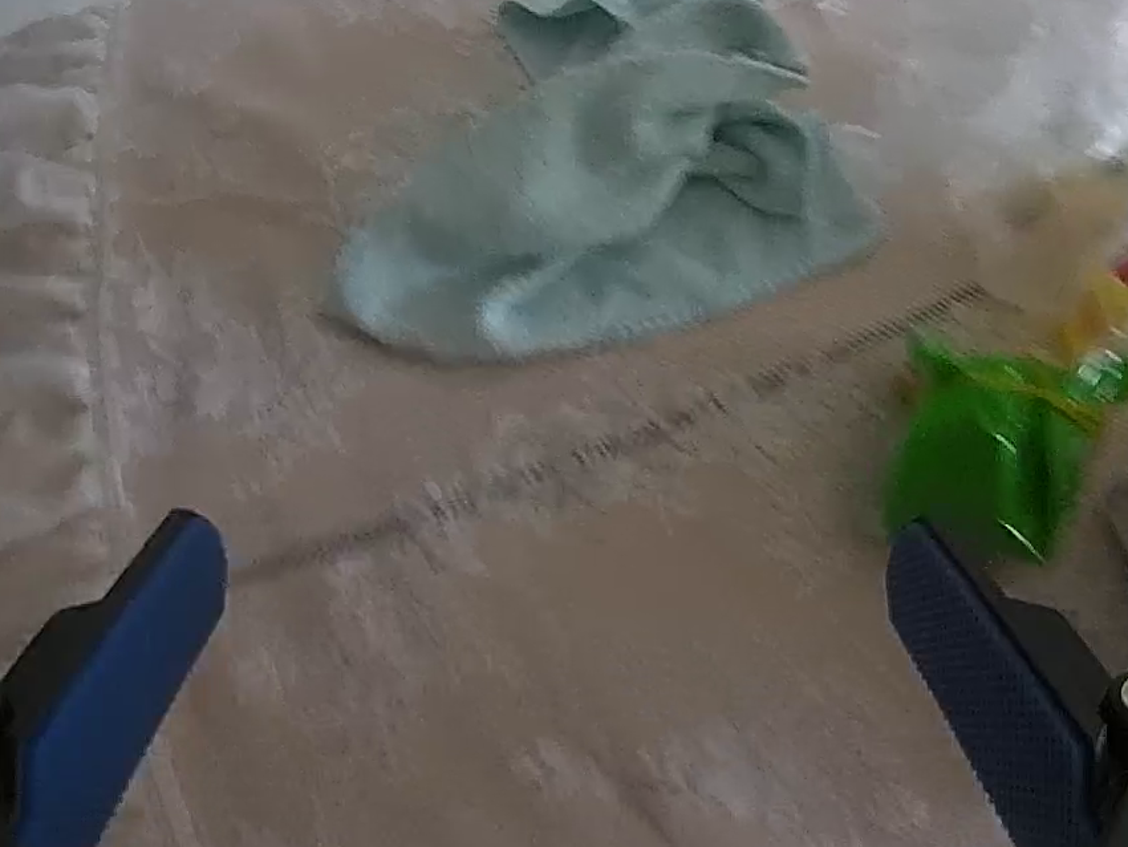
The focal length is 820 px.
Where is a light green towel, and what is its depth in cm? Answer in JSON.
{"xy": [646, 193], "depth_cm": 23.7}
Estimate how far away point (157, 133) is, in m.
0.29
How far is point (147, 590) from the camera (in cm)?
8.6
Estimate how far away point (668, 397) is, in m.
0.23
